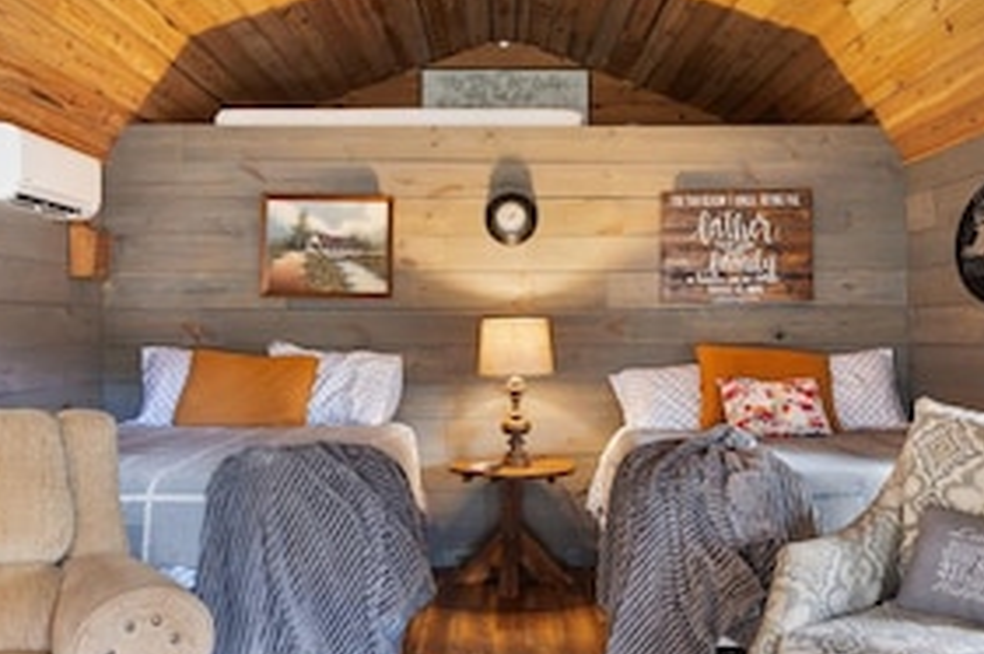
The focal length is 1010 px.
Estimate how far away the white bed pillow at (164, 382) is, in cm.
452.0
